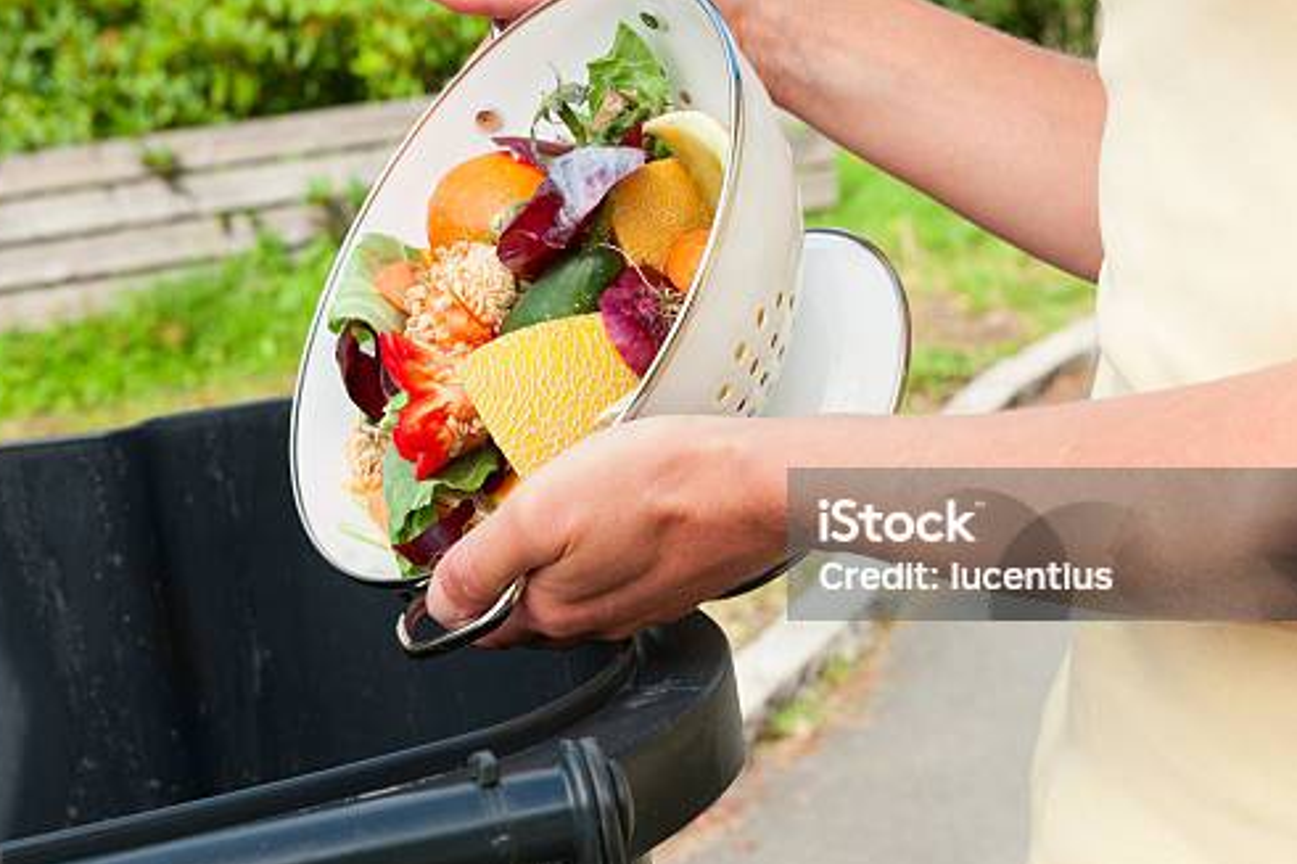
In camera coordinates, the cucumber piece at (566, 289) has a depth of 1.22 metres.
